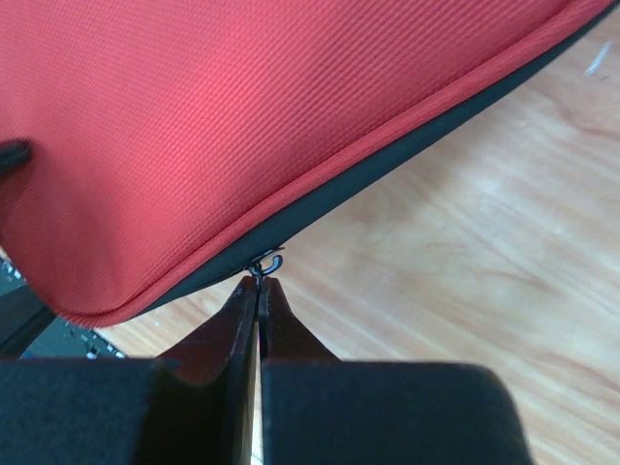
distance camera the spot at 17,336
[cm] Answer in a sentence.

Measured from the camera, the spot at 17,336 is 14.9 centimeters away.

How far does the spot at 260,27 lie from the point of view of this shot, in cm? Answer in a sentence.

Looking through the camera, the spot at 260,27 is about 10.7 centimeters away.

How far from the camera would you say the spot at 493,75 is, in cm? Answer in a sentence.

The spot at 493,75 has a depth from the camera of 11.2 centimeters.

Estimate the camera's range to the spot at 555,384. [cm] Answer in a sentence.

Looking through the camera, the spot at 555,384 is about 19.7 centimeters away.

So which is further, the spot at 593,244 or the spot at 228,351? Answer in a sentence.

Between the spot at 593,244 and the spot at 228,351, the object deeper in the scene is the spot at 593,244.

